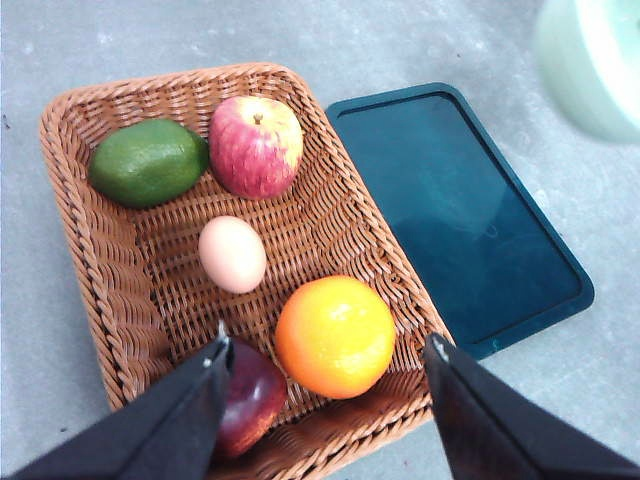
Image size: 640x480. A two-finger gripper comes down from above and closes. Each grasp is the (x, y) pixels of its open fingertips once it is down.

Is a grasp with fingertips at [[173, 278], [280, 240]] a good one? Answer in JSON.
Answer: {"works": true}

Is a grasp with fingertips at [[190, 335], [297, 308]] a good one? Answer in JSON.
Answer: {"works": false, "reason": "misses"}

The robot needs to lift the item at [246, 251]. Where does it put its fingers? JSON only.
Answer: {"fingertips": [[187, 277], [273, 250]]}

